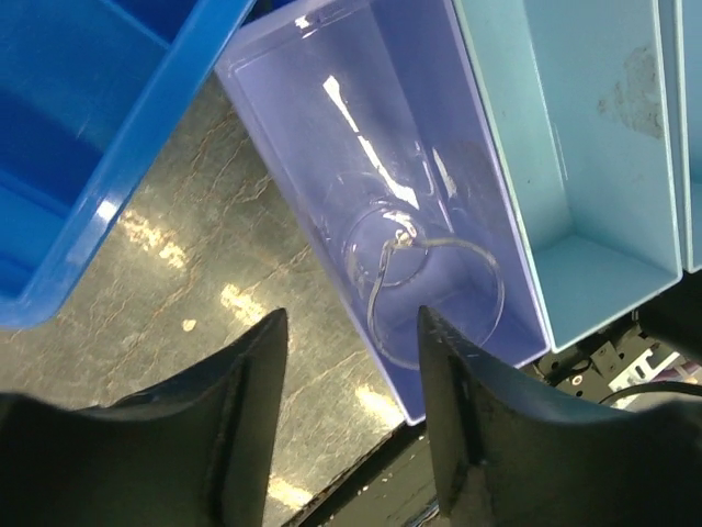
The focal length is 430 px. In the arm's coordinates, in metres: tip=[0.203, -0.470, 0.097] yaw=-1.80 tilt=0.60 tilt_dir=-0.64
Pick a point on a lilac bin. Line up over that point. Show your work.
Lilac bin: at (329, 121)
Spot straight below the gripper: (344, 306)
Error right in the picture ≈ 0.010 m, ignoring height (the point only appears left of the landing spot because of the viewpoint)
Error up in the picture ≈ 0.064 m
Picture right, in the arm's axes = (cos(yaw), sin(yaw)) = (cos(-1.80), sin(-1.80)) = (-0.227, -0.974)
Picture up, in the arm's axes = (-sin(yaw), cos(yaw)) = (0.974, -0.227)
Move = error right × picture right + error up × picture up = 0.010 × (-0.227, -0.974) + 0.064 × (0.974, -0.227) = (0.060, -0.024) m
Target = tip + move = (0.203, -0.470) + (0.060, -0.024) = (0.263, -0.494) m
Distance to move = √(0.060² + (-0.024)²) = 0.065 m
Lined up before the move (within 0.02 m)? 0.065 ≥ 0.02, so no
